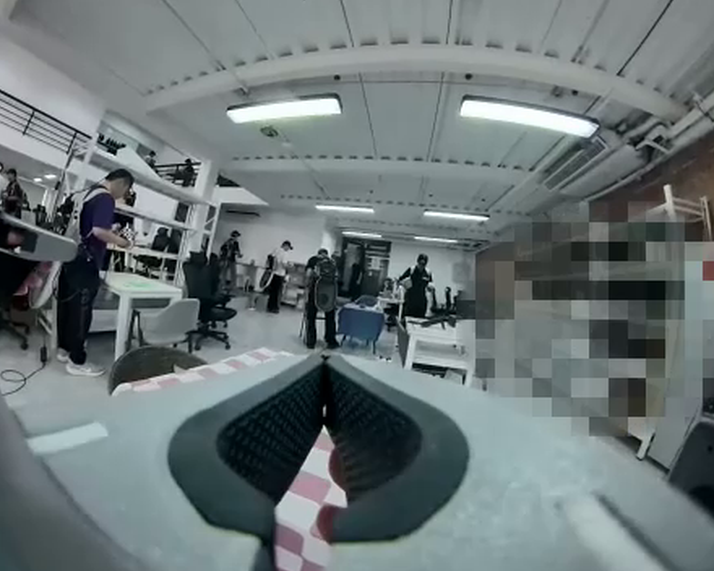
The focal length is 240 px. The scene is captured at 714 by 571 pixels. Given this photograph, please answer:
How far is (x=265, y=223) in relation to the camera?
15.677 feet

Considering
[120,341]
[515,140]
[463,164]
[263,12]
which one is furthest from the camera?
[463,164]

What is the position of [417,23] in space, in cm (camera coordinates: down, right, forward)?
(-172.9, 48.5, 107.4)

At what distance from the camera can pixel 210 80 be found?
1.558m

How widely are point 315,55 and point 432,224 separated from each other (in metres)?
3.996

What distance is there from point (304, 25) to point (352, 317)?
3511 millimetres

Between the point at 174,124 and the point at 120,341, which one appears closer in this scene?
the point at 120,341

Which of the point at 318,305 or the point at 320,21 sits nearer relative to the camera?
the point at 320,21

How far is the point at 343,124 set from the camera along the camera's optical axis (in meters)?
2.447

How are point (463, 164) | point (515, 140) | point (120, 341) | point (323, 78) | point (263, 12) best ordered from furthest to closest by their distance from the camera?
point (463, 164) → point (515, 140) → point (323, 78) → point (120, 341) → point (263, 12)

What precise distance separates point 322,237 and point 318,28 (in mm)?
3657

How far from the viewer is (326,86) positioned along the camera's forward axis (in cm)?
182.2

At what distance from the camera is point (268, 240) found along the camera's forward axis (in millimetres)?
4789

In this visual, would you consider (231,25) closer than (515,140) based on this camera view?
Yes

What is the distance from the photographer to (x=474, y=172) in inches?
121.29

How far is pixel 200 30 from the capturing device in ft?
3.383

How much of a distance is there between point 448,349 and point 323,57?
2.787 metres

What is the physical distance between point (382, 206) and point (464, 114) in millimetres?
3337

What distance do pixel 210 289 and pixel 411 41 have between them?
11.511 ft

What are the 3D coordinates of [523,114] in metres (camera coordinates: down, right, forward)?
(-1.226, 1.328, 1.418)

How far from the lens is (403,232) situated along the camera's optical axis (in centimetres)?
492.1

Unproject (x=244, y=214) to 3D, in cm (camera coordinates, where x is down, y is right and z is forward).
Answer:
(-149.0, -246.2, 482.5)

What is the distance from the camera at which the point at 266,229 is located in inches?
188.17
